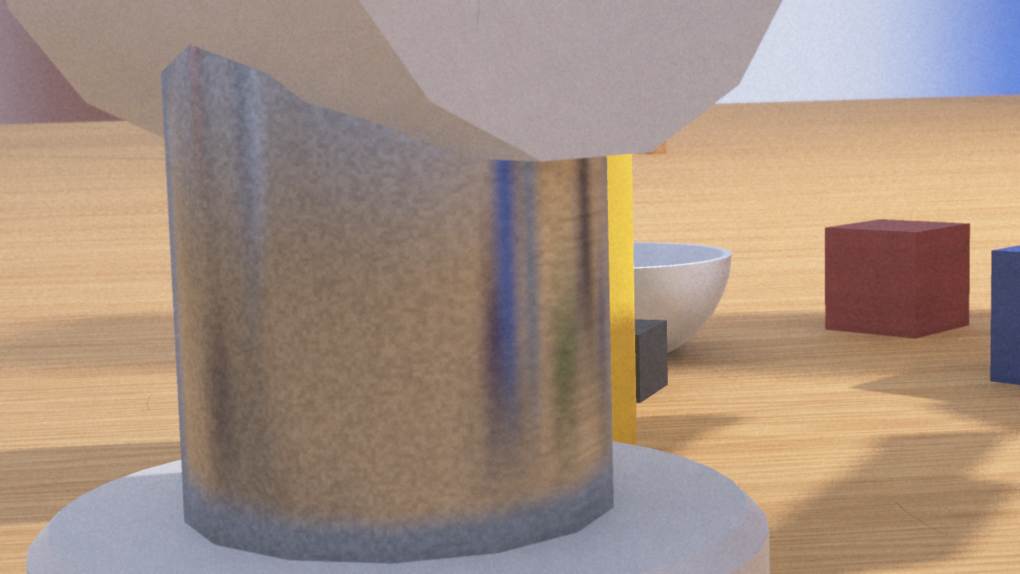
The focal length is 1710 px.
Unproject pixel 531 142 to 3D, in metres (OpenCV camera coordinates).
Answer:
(0.003, -0.022, 0.263)

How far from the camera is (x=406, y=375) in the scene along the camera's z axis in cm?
28.0

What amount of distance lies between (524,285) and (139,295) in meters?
0.668

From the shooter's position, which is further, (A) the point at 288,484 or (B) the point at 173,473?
(B) the point at 173,473

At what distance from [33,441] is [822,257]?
0.576m

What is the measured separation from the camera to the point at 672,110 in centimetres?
28.2

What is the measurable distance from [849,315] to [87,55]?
474mm

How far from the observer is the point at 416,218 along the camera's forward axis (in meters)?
0.278

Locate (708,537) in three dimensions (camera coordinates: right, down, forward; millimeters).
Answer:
(34, 43, 294)

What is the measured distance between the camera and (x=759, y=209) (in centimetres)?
135.8

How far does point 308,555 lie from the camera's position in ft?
0.939

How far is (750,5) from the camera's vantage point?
0.291 meters

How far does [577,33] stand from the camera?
0.877 feet

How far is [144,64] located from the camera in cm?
30.5

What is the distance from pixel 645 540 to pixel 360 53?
99mm

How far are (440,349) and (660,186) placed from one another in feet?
4.488

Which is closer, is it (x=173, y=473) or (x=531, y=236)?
(x=531, y=236)

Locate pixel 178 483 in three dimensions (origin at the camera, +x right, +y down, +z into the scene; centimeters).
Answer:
(-6.7, 3.9, 34.4)

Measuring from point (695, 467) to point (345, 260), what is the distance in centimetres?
10.1

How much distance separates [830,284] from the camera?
0.737 meters
